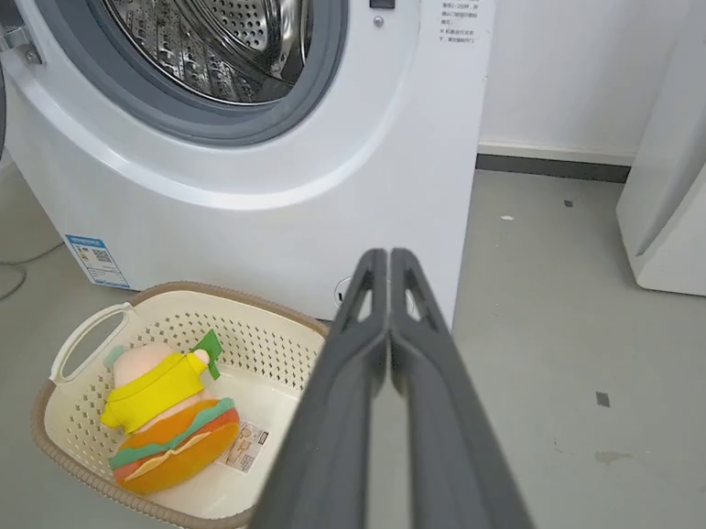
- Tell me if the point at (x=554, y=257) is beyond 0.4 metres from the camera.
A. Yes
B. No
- A.
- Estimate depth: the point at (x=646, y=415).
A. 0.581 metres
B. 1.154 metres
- A.
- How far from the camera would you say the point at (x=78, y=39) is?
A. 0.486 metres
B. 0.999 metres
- A.
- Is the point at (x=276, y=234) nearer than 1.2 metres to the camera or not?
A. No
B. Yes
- B.
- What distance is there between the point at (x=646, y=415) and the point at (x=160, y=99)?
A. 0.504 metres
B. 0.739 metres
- B.
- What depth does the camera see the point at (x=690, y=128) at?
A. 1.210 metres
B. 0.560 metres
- B.
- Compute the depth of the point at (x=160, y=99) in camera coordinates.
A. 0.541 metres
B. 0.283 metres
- A.
